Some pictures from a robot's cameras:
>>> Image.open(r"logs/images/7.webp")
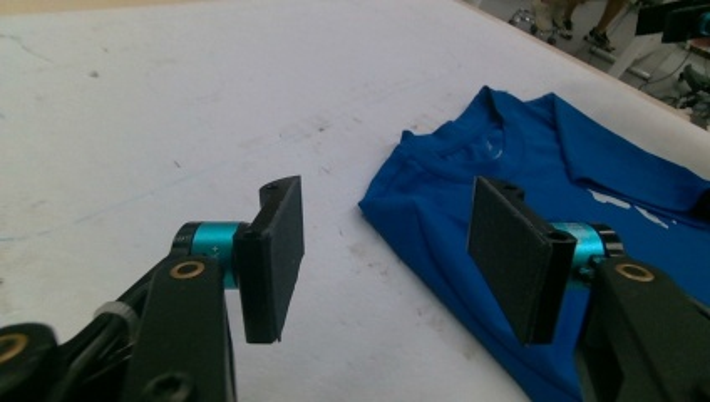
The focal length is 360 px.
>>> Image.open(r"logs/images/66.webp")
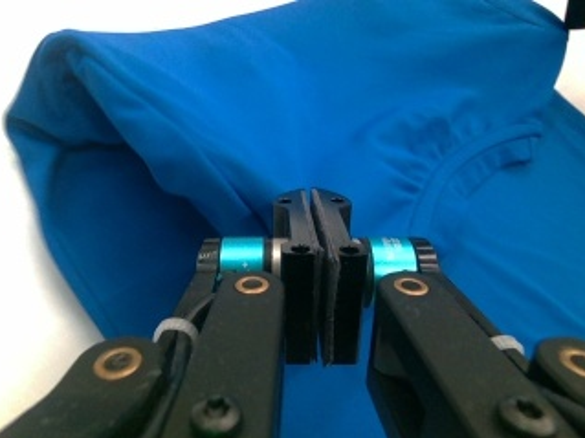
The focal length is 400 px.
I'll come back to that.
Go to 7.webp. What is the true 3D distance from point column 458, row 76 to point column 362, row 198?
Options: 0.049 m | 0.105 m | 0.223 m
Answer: 0.223 m
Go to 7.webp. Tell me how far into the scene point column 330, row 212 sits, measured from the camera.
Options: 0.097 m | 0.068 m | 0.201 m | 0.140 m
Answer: 0.201 m
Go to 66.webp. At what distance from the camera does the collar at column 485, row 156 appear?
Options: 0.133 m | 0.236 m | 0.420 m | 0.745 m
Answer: 0.236 m
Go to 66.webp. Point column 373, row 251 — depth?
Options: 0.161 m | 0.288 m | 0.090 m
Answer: 0.090 m
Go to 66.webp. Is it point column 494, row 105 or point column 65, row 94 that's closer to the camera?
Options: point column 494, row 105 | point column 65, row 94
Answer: point column 65, row 94
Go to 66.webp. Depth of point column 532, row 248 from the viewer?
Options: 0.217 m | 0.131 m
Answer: 0.217 m
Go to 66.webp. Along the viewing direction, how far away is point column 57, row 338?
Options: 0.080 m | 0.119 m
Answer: 0.119 m
